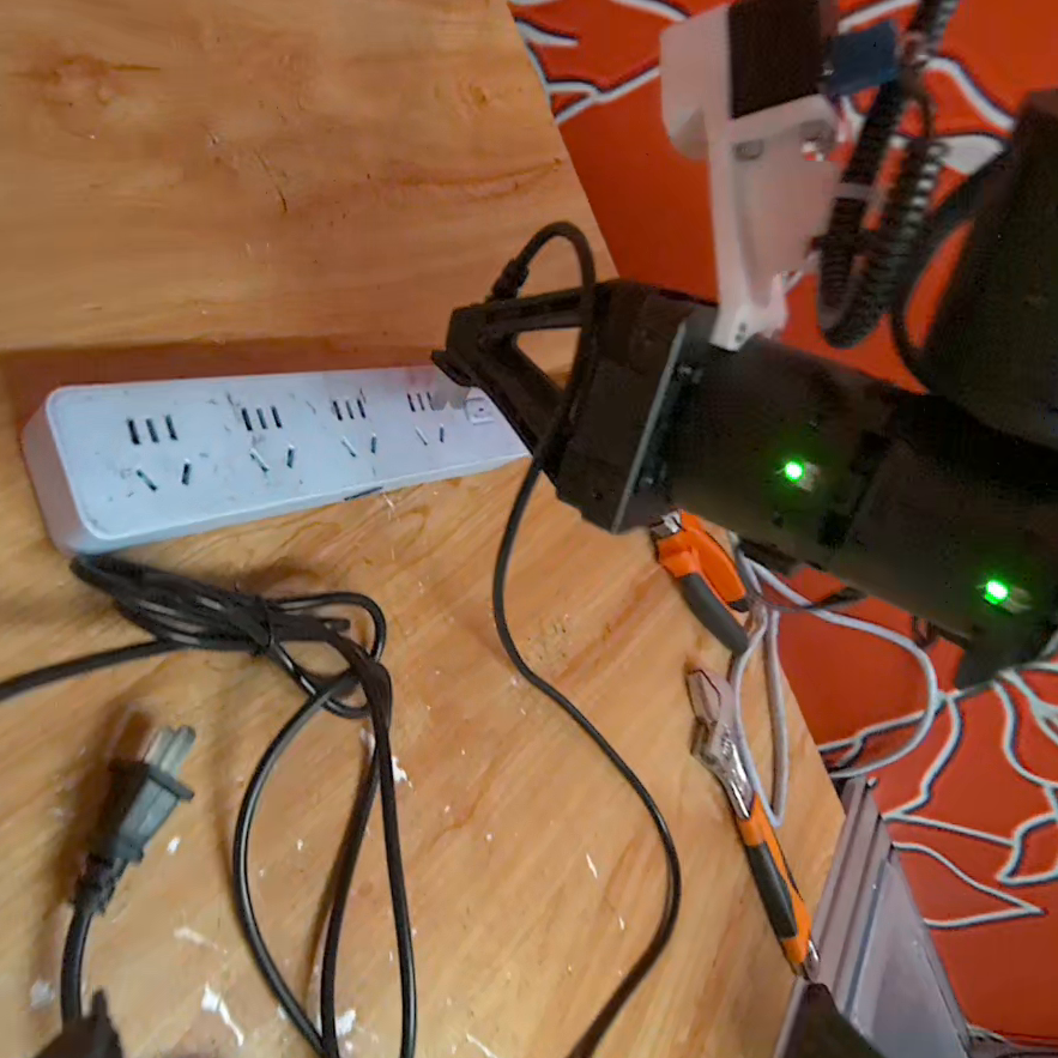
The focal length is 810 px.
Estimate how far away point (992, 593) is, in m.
0.223
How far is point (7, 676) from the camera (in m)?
0.230
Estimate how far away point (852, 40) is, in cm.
21.9
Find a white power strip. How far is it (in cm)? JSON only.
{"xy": [153, 458], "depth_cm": 24.9}
